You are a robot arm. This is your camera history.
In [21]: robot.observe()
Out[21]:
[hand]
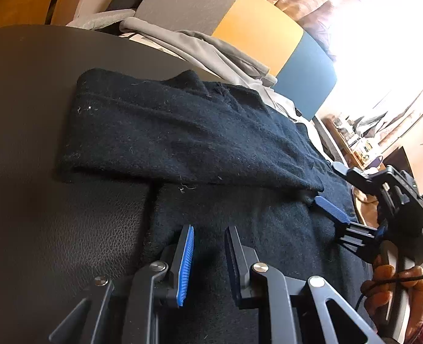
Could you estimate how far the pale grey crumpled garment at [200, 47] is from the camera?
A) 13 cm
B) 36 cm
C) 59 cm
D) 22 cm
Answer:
C
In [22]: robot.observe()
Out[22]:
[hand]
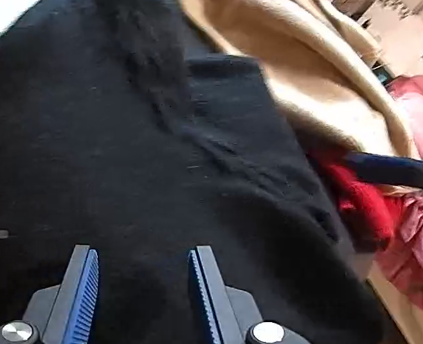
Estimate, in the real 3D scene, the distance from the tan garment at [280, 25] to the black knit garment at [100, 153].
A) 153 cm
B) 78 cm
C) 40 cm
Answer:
C
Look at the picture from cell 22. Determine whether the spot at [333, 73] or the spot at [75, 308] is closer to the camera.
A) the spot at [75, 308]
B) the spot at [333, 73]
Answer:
A
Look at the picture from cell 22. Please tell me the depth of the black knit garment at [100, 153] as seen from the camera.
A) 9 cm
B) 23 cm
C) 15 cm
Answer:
C
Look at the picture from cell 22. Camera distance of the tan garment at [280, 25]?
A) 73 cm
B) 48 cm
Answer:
B
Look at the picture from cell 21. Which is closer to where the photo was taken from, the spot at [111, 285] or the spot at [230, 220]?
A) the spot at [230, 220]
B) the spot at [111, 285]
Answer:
B
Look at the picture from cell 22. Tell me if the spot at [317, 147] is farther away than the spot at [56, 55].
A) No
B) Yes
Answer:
B
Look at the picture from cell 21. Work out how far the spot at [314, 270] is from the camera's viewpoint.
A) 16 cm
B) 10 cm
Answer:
A
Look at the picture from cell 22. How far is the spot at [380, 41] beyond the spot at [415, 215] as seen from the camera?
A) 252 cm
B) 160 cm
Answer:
B
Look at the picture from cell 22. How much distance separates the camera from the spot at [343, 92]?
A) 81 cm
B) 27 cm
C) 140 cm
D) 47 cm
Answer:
D
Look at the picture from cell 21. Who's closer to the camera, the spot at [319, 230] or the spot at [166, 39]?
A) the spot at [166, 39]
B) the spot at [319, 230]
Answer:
B
